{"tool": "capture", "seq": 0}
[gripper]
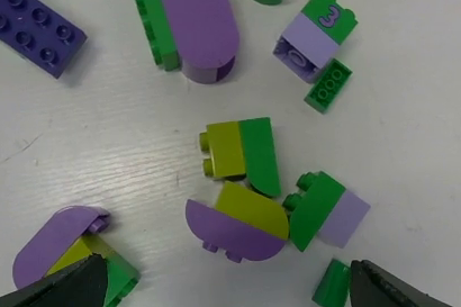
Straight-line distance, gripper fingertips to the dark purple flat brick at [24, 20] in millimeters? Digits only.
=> 202
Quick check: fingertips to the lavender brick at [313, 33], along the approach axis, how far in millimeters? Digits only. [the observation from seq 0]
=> 171
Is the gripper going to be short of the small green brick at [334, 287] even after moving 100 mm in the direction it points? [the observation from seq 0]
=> No
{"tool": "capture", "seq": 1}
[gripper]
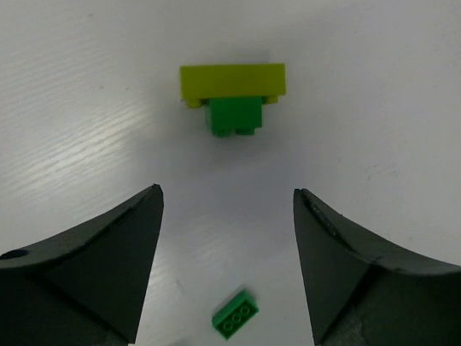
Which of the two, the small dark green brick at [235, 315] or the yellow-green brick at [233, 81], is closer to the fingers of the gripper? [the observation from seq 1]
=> yellow-green brick
